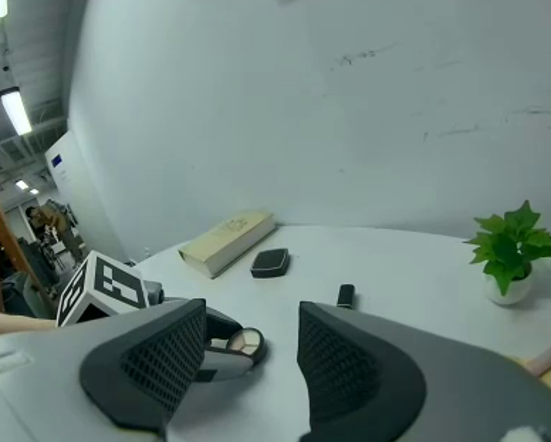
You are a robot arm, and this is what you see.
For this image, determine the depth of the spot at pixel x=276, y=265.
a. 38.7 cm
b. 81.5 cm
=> a
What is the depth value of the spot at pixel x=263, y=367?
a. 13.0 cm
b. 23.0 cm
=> b
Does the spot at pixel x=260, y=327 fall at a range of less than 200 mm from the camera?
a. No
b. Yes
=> a
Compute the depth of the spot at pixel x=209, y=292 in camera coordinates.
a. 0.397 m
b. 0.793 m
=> a
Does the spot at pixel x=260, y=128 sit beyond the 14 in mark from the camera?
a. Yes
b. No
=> a
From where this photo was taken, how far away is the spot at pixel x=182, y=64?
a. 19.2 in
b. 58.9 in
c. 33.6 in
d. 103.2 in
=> a
